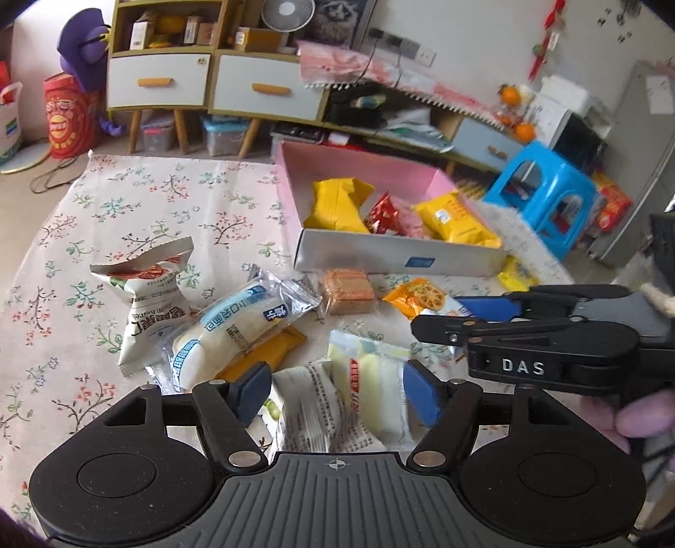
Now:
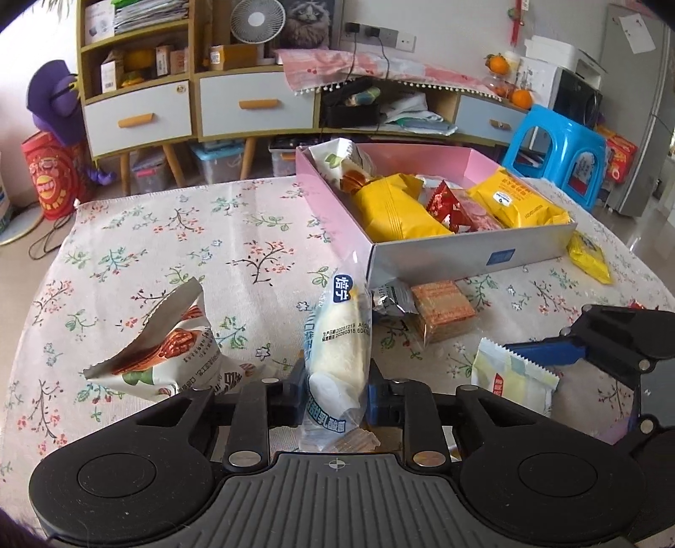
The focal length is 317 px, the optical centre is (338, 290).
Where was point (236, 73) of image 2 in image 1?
[255, 56]
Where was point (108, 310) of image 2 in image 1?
[102, 244]
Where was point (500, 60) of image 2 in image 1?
[513, 91]
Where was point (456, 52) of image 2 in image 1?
[472, 75]
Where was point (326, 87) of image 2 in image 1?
[335, 86]
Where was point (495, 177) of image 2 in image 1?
[443, 197]
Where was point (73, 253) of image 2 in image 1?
[81, 194]
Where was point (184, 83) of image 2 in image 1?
[206, 56]
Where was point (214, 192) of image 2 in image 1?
[204, 167]
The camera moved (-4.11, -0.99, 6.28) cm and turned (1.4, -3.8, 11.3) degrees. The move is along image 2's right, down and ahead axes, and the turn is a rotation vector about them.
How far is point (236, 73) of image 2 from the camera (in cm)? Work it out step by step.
Match in image 1: (255, 56)
Lens distortion: too large to triangulate
Depth ≈ 73.2 cm
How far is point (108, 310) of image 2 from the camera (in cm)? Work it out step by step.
Match in image 1: (102, 244)
Lens distortion: too large to triangulate
Depth ≈ 19.1 cm
